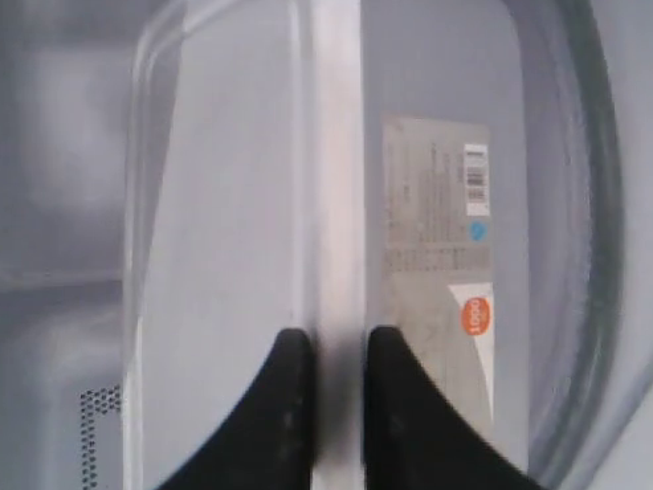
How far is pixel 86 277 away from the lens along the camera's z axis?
0.35 m

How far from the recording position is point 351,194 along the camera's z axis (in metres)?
0.13

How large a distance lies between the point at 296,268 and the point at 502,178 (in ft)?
0.19

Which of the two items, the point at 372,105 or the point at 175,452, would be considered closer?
the point at 372,105

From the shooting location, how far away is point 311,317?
0.403 ft

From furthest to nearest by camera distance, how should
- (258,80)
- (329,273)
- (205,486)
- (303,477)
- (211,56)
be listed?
(211,56) > (258,80) > (329,273) > (303,477) > (205,486)

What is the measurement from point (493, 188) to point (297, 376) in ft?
0.25

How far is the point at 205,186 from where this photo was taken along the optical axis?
0.576 ft

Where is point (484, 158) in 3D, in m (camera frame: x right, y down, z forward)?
(0.037, -0.020, 0.152)

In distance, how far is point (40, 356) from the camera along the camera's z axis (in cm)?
32.7

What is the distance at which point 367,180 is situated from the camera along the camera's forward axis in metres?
0.13

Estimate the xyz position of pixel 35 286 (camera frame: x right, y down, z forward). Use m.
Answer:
(-0.151, 0.021, 0.346)

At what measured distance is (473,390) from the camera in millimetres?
144

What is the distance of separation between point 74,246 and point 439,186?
0.869 feet

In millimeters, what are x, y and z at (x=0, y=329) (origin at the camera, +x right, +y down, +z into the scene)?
(-160, 41, 329)

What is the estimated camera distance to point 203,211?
17.8cm

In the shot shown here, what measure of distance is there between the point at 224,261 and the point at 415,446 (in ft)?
0.31

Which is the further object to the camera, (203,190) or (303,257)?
(203,190)

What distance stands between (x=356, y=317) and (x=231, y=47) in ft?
0.26

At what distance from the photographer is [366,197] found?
0.13 metres

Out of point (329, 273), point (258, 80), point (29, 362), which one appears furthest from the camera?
point (29, 362)

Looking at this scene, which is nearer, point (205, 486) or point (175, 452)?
point (205, 486)

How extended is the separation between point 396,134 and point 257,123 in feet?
0.11
